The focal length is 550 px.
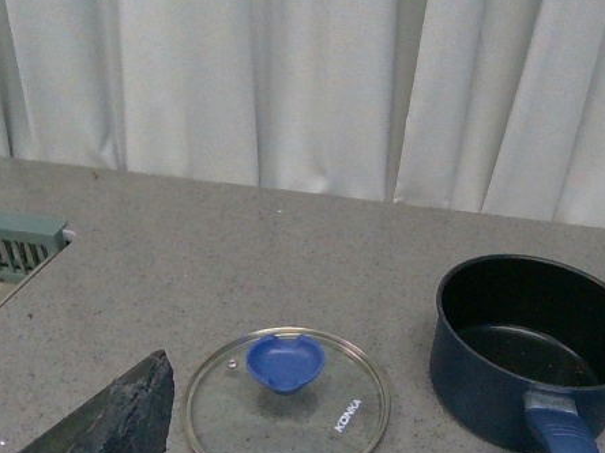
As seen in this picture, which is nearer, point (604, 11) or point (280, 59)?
point (604, 11)

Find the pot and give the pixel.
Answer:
(530, 344)

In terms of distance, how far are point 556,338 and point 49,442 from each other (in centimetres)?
51.0

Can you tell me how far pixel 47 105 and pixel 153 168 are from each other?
0.169 m

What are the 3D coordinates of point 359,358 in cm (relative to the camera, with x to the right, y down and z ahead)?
(5.1, 11.9, 48.1)

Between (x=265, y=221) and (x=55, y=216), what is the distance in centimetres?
26.5

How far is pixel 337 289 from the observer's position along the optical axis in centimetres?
58.4

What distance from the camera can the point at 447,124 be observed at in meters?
0.690

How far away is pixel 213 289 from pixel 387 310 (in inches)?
7.28

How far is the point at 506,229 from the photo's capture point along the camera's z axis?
0.707 meters

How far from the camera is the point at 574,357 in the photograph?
0.479 m

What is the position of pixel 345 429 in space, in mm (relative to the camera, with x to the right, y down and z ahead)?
(34, 160, 416)

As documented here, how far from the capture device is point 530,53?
0.619 metres

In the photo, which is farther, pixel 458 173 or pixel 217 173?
pixel 217 173

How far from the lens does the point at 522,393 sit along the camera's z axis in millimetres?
360

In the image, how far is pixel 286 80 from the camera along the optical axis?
2.370ft

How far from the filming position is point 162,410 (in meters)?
0.093

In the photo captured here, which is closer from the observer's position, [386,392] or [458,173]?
[386,392]
